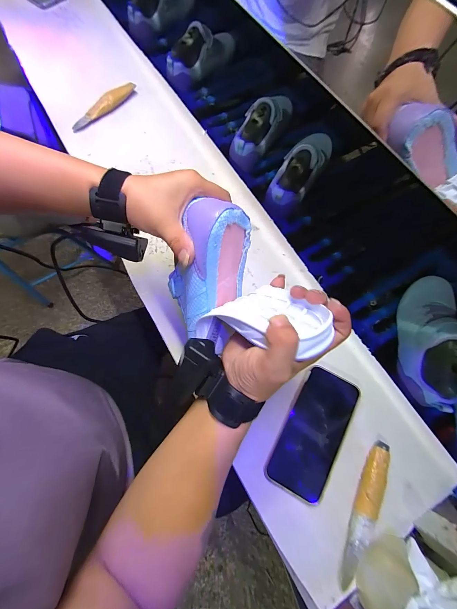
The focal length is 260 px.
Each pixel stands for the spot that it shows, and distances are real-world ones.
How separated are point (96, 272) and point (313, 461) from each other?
4.167ft

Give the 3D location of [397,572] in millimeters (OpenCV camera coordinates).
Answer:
(192, 304, 294)

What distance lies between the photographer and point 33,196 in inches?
10.47

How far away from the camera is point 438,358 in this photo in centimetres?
39.7

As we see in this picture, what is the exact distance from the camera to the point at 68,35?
0.65m

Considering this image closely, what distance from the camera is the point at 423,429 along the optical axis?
0.37 m

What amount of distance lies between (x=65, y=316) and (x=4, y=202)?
1.14 meters

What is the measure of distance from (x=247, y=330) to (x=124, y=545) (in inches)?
9.02

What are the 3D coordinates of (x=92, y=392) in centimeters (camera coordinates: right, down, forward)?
(-21.4, 13.9, 40.9)

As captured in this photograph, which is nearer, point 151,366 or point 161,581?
point 161,581

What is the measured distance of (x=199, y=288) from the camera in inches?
10.77

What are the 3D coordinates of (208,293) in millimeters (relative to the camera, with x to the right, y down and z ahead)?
(-21, -12, 277)

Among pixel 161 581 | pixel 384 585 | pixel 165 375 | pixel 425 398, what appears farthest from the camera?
pixel 165 375

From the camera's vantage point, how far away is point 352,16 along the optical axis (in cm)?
76.5

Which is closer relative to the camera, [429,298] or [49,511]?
[49,511]

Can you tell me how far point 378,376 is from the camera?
39.1cm

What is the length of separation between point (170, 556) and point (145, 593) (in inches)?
1.18

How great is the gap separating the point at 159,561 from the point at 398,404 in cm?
35.1

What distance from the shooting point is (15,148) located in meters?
0.25

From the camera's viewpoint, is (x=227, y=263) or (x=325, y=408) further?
(x=325, y=408)

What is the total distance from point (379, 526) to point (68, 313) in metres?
1.36

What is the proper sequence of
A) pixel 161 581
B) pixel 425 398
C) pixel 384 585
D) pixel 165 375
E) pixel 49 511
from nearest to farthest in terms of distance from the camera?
pixel 49 511, pixel 161 581, pixel 384 585, pixel 425 398, pixel 165 375

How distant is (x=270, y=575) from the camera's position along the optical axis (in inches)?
38.09
